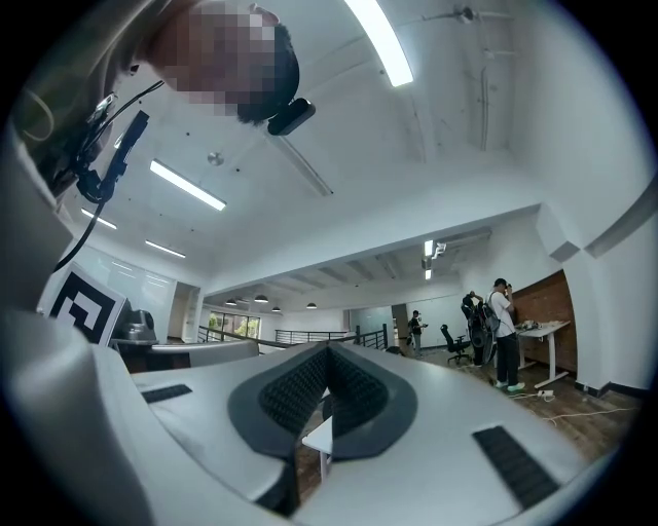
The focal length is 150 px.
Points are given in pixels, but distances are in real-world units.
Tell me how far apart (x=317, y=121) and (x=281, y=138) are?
45.5cm

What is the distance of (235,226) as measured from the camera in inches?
129.01

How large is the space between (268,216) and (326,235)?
1599 mm

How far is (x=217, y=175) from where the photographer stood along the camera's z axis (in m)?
2.006

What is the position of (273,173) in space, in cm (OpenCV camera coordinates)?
(-84.2, -137.4, 210.7)

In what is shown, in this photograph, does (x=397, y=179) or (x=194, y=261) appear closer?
(x=397, y=179)

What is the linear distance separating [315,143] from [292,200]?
3.809 feet

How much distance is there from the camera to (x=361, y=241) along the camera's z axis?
1.788 meters

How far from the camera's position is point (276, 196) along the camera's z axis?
2552 millimetres

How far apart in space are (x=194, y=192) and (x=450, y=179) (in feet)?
10.263

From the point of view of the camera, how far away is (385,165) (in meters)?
1.911

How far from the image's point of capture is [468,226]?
1233mm

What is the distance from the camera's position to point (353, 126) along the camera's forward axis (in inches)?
57.48

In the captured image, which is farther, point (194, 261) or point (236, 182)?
point (194, 261)

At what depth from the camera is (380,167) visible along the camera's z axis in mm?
1953

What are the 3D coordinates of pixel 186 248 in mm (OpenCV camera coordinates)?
(-4464, -462, 3846)

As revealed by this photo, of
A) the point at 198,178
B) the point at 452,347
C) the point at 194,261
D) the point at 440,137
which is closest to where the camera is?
the point at 440,137

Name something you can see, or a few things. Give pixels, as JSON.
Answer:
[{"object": "desk", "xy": [545, 329]}]
